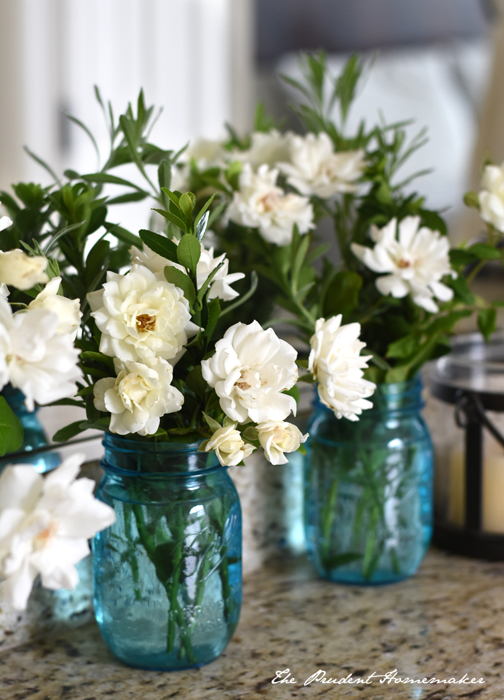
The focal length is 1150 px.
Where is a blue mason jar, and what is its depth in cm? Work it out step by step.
Location: (166, 556)
Edges: (162, 442), (170, 669)
Apparent span = sqrt((170 - 162)^2 + (669 - 442)^2) = 227 px
Real span: about 13.1 cm
Depth = focal length * real span / apparent span = 1150 * 13.1 / 227 = 66.4 cm
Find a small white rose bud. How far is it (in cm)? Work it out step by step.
Location: (60, 307)
Edges: (44, 288), (77, 329)
Apparent span = sqrt((77 - 44)^2 + (329 - 288)^2) = 53 px
Real span: about 2.5 cm
Depth = focal length * real span / apparent span = 1150 * 2.5 / 53 = 54.2 cm
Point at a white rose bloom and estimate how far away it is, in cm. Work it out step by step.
Location: (201, 270)
Edges: (130, 251), (242, 278)
Apparent span = sqrt((242 - 130)^2 + (278 - 251)^2) = 115 px
Real span: about 6.1 cm
Depth = focal length * real span / apparent span = 1150 * 6.1 / 115 = 61.0 cm
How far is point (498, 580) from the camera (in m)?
0.830
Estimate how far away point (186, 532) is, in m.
0.653
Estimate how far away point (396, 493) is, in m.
0.803
